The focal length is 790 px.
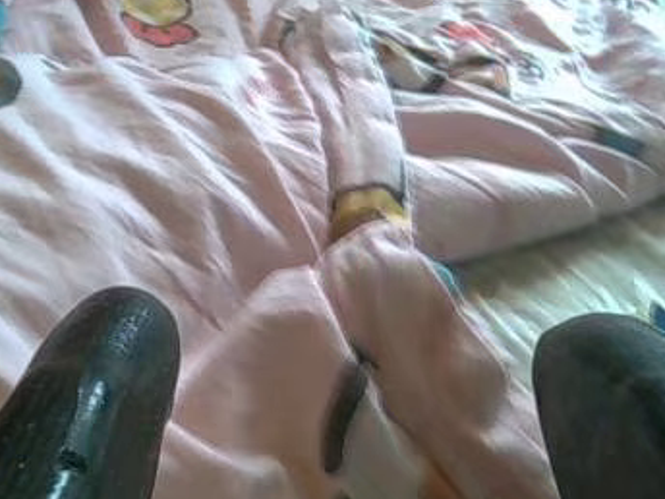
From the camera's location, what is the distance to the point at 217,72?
39.3 cm

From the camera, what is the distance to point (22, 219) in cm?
25.6

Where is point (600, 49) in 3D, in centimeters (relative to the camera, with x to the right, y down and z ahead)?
(23.7, -17.6, 71.3)

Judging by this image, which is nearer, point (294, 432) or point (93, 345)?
point (93, 345)

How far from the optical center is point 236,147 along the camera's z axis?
0.34m

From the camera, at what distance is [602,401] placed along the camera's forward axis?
8.2cm

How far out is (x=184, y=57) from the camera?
0.55 m

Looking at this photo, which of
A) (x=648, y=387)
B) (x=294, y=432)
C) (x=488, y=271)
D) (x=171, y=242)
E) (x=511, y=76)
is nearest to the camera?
(x=648, y=387)

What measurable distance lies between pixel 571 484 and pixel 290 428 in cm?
17.4

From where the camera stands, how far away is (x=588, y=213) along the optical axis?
46.3 centimetres

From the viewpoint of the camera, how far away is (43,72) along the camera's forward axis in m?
0.33

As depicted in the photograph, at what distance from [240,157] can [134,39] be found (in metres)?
0.26

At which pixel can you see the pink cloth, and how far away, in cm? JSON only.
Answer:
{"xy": [314, 182], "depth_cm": 35.6}

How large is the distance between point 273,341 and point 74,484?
0.691 ft

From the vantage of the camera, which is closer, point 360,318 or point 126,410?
point 126,410

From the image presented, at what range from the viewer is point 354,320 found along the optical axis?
278 millimetres

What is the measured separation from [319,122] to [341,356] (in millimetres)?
157

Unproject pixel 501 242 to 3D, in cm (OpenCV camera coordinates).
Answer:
(9.1, -0.3, 42.6)
